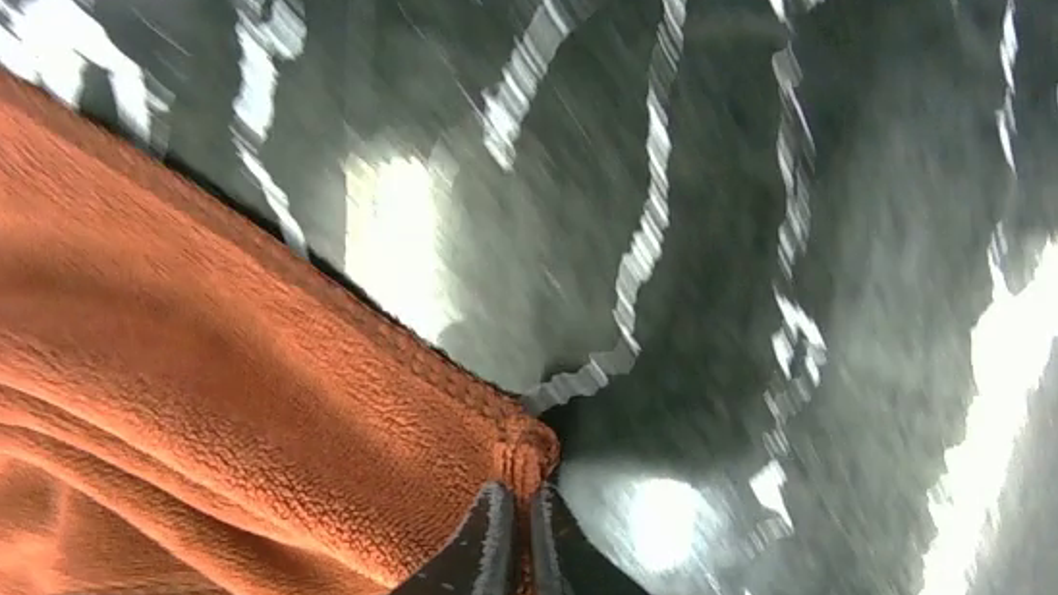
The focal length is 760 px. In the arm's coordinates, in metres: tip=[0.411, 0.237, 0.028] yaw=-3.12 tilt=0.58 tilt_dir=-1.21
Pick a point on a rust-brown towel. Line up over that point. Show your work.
Rust-brown towel: at (167, 429)
Spot straight below the gripper: (535, 472)
Error right in the image ~ -0.068 m
Error up in the image ~ 0.014 m
Image right, in the arm's axes = (cos(yaw), sin(yaw)) = (cos(-3.12), sin(-3.12)) = (-1.000, -0.022)
Image up, in the arm's axes = (-sin(yaw), cos(yaw)) = (0.022, -1.000)
Move = error right * image right + error up * image up = -0.068 * (-1.000, -0.022) + 0.014 * (0.022, -1.000) = (0.068, -0.013) m
Target = tip + move = (0.411, 0.237) + (0.068, -0.013) = (0.479, 0.224) m
Length of the move = sqrt(0.068**2 + (-0.013)**2) = 0.069 m
Lined up already (within 0.02 m)? 0.069 >= 0.02, so no
